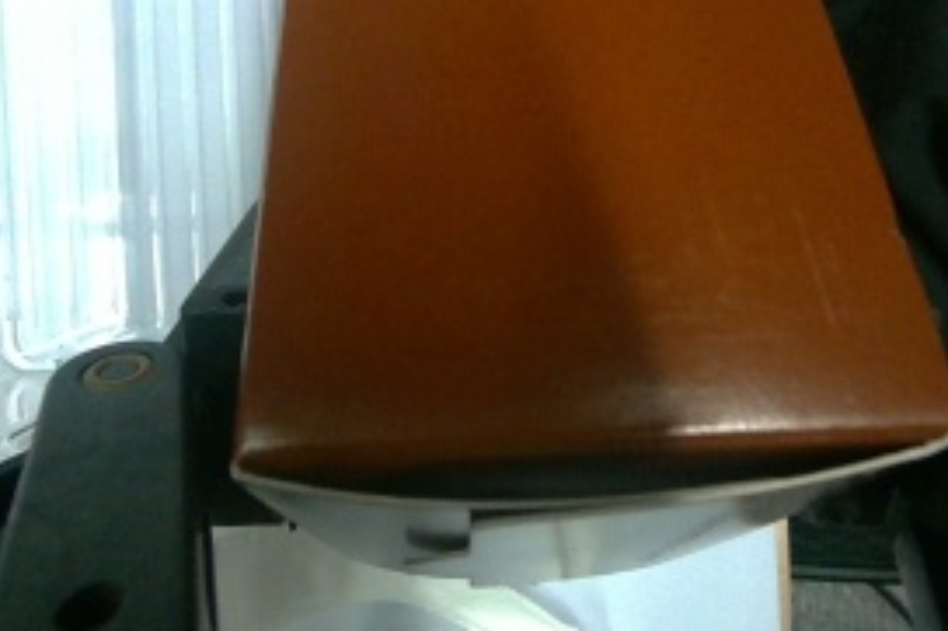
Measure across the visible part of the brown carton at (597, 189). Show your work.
Real size ≈ 6.0 cm
Edge pixels: (266, 189), (887, 189)
Size in the image = 887 - 266 = 621 px
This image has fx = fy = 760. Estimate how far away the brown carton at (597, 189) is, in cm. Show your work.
Depth = focal length × real size / size in the image = 760 × 6.0 / 621 = 7.3 cm
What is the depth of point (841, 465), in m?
0.07
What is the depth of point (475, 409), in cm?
6.5
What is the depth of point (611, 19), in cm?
8.1
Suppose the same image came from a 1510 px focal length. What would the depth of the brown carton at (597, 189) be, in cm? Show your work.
Depth = focal length × real size / size in the image = 1510 × 6.0 / 621 = 14.6 cm
